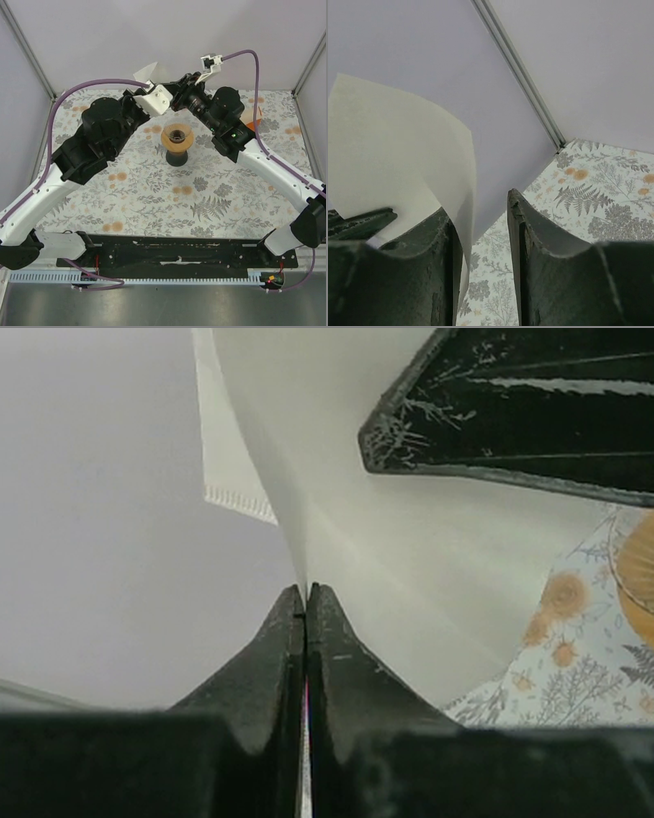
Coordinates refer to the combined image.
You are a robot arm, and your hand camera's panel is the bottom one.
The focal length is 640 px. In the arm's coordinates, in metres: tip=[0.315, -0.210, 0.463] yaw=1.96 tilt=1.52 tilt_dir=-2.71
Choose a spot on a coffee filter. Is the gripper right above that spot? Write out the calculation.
Coffee filter: pixel (323, 369)
Going straight down, the gripper lands at: (426, 668)
Offset right in the picture ≈ 0.015 m (as if seen from straight overhead; perspective puts the point's pixel left of the landing spot)
Offset up in the picture ≈ 0.062 m
Picture right, in the arm's axes = (cos(yaw), sin(yaw)) = (cos(1.96), sin(1.96)) = (-0.379, 0.925)
Picture up, in the arm's axes = (-sin(yaw), cos(yaw)) = (-0.925, -0.379)
Move = offset right × picture right + offset up × picture up = 0.015 × (-0.379, 0.925) + 0.062 × (-0.925, -0.379) = (-0.063, -0.010) m
Target = tip + move = (0.315, -0.210) + (-0.063, -0.010) = (0.252, -0.220) m
Distance to move = √((-0.063)² + (-0.010)²) = 0.064 m
Lined up (within 0.02 m)? 0.064 ≥ 0.02, so no
